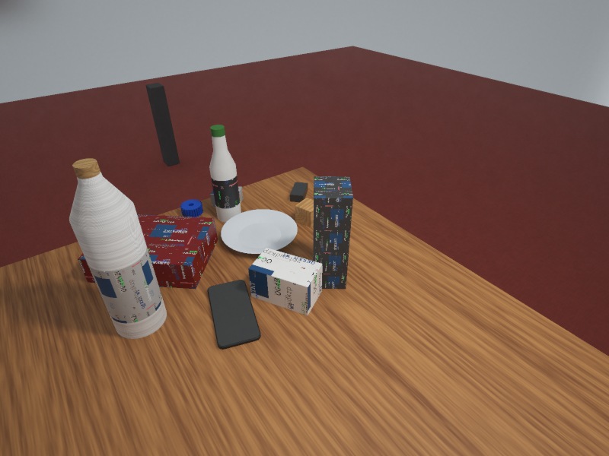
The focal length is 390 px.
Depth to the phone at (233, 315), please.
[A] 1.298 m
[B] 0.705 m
[B] 0.705 m
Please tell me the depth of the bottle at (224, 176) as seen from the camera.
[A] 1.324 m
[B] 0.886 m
[B] 0.886 m
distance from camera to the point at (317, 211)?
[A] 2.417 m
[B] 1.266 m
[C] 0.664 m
[C] 0.664 m
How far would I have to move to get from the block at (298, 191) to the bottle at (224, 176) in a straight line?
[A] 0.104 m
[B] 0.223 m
[B] 0.223 m
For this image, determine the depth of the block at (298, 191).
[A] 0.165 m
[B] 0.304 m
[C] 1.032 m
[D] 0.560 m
[C] 1.032 m
